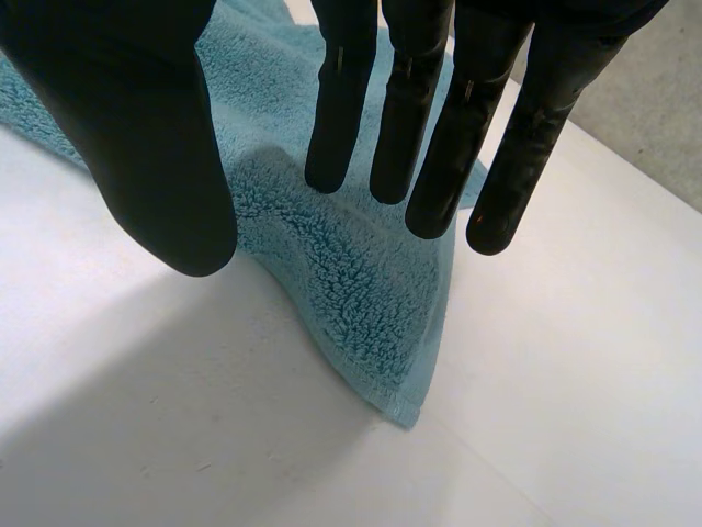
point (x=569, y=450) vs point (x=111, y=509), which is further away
point (x=569, y=450)
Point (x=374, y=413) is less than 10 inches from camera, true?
yep
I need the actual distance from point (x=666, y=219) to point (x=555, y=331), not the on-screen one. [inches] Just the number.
13.4
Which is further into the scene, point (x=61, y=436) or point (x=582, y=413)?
point (x=582, y=413)
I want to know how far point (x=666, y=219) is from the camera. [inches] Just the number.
18.2
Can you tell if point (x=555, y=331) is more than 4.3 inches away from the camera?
yep
